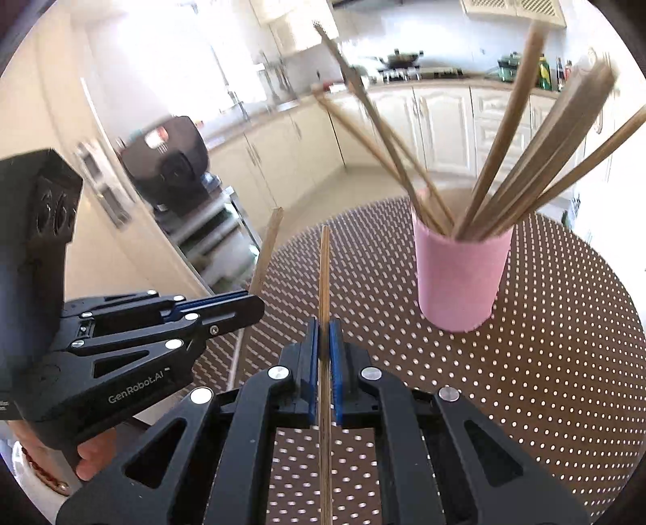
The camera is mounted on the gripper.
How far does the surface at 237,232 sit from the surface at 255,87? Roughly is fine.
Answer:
183 cm
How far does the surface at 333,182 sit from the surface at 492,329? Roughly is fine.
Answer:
206 cm
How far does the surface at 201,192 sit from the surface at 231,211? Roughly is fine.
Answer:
15 cm
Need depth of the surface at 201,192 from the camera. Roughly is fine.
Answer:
74 cm
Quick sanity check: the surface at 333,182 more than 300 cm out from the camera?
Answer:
No
